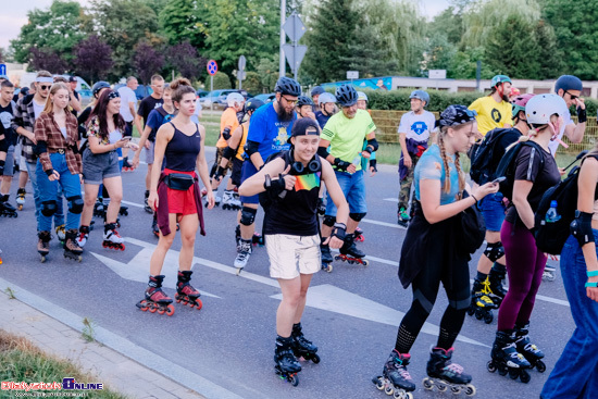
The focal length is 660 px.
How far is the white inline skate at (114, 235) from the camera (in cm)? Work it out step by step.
Edge pixels: (115, 222), (115, 250)
Actual span ~ 34.3 cm
Span in pixels = 250 - 222 = 28 px
Depth = focal length * actual span / span in pixels = 660 * 34.3 / 28 = 808.5 cm
